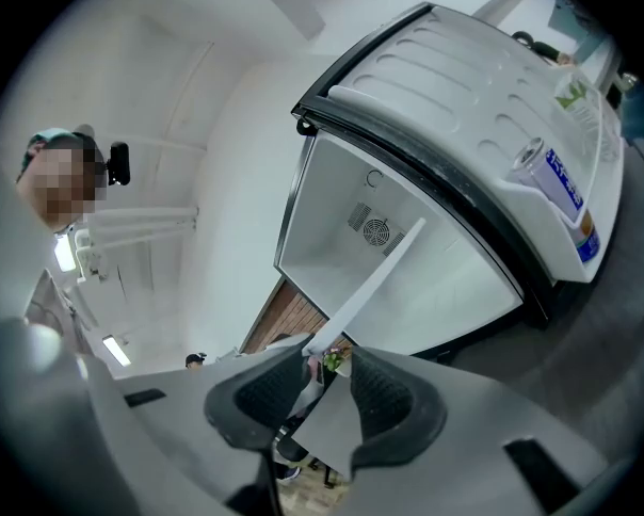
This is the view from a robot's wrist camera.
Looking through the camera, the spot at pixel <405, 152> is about 13.4 centimeters away.
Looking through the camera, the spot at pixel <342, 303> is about 46.5 centimeters away.
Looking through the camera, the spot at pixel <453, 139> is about 11.3 centimeters away.
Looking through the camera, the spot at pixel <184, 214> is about 150.8 centimeters away.
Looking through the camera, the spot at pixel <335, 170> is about 30.7 centimeters away.
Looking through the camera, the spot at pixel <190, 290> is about 189.8 centimeters away.
